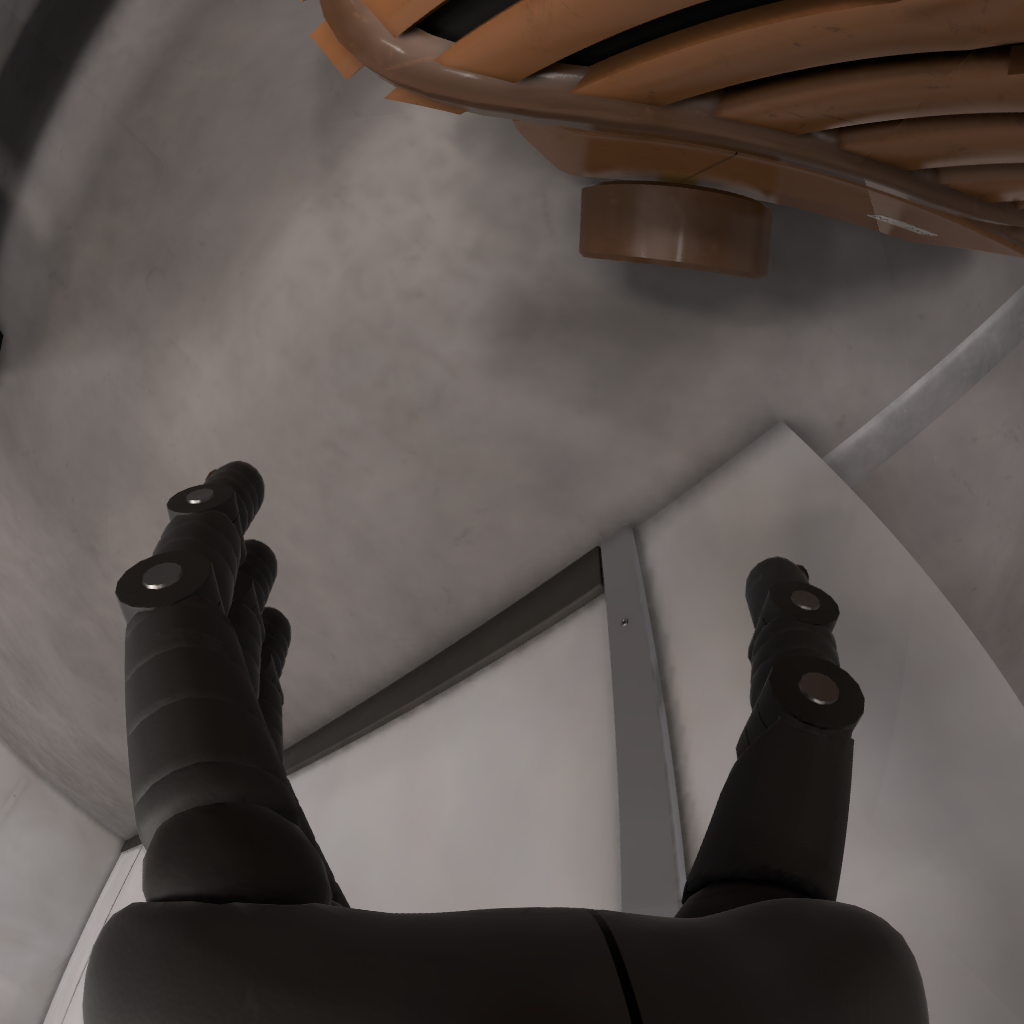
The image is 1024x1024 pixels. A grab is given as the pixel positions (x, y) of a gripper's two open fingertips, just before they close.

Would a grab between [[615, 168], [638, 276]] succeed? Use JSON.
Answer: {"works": true}

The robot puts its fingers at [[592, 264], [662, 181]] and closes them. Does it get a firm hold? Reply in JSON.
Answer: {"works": false, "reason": "slips"}

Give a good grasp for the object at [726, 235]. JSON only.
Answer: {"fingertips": [[677, 281], [685, 175]]}

